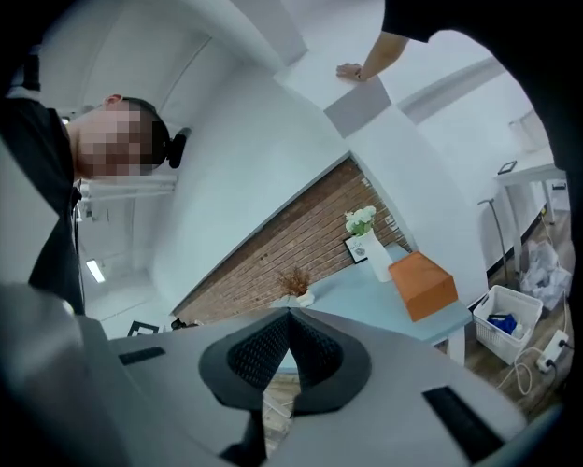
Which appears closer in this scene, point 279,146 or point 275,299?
point 279,146

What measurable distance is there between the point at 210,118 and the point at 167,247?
7.039 feet

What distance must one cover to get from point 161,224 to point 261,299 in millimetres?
2278

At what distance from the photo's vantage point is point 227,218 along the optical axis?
1.280 metres

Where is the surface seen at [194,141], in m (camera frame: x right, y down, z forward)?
(-1.179, -1.137, 1.362)

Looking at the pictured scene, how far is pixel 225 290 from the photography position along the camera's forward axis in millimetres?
1691

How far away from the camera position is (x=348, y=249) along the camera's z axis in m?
0.988

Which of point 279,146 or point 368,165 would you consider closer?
point 368,165

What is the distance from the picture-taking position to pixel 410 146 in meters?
0.587

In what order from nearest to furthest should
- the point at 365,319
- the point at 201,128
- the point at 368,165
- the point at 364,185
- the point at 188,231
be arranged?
the point at 365,319, the point at 368,165, the point at 364,185, the point at 201,128, the point at 188,231

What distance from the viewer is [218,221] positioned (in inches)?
52.83

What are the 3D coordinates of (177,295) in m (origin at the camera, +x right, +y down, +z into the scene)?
(-2.321, 1.244, 2.248)

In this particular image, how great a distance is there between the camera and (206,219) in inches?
55.64

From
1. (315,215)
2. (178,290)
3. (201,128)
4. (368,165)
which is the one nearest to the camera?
(368,165)

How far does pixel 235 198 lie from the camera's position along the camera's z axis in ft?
3.942

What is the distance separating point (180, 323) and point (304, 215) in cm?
367.0

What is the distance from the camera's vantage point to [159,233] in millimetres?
2120

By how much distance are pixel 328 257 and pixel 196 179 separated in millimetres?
1644

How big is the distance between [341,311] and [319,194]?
0.803 metres

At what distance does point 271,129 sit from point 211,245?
1.289 meters

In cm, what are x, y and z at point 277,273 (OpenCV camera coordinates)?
(-13.8, 37.9, 131.1)

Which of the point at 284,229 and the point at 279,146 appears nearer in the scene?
the point at 279,146

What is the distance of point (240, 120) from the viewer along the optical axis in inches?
42.05
